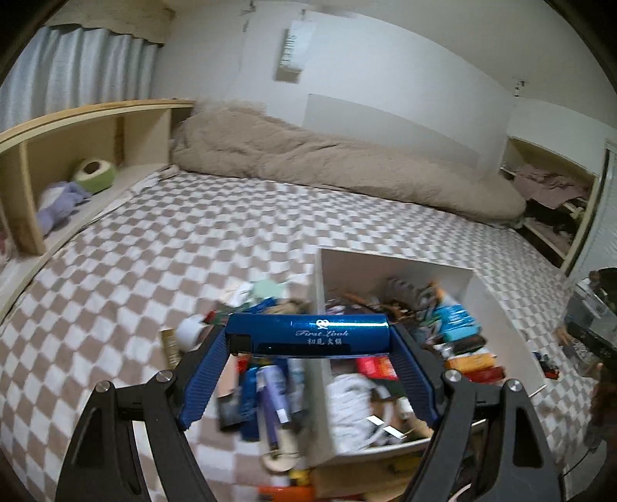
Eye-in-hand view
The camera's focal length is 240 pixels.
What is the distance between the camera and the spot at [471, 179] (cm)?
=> 101.1 centimeters
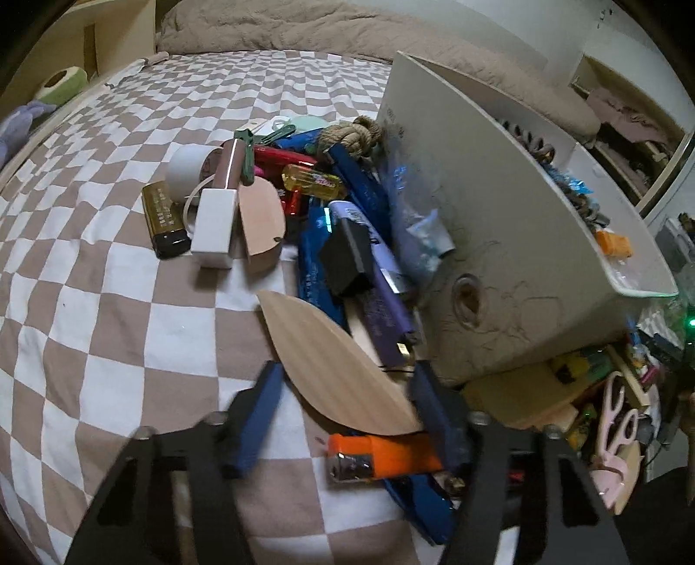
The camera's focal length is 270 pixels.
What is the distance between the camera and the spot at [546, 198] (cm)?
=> 6.6 centimeters
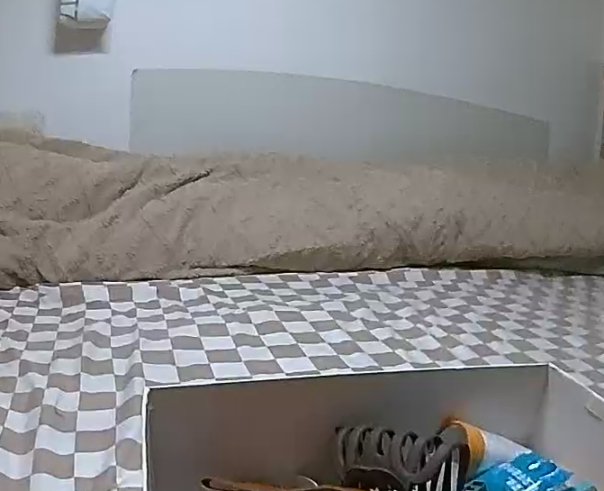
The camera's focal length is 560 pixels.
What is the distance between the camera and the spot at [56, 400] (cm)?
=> 51.3 centimeters
